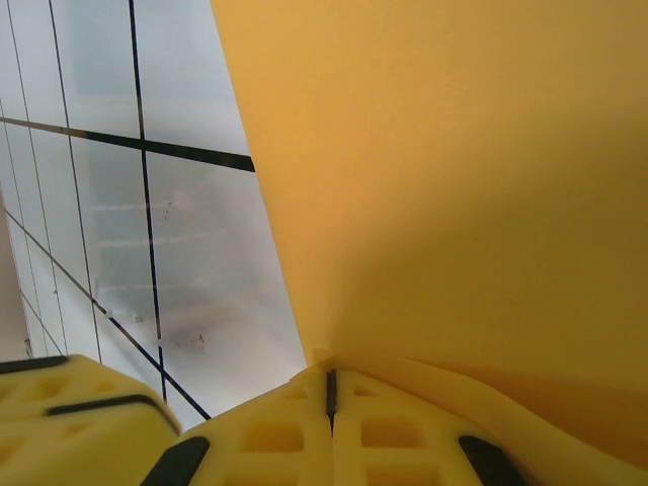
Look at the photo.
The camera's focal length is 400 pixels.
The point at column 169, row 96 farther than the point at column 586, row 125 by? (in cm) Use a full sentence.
The depth of the point at column 169, row 96 exceeds that of the point at column 586, row 125 by 7.8 centimeters.
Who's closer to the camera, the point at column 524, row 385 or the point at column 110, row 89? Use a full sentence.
Between the point at column 524, row 385 and the point at column 110, row 89, the one closer to the camera is the point at column 524, row 385.
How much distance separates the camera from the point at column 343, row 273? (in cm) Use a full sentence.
Looking through the camera, the point at column 343, row 273 is about 8.5 centimeters away.
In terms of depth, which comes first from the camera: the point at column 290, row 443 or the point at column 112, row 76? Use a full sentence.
Depth-wise, of the point at column 290, row 443 and the point at column 112, row 76, the nearer is the point at column 290, row 443.
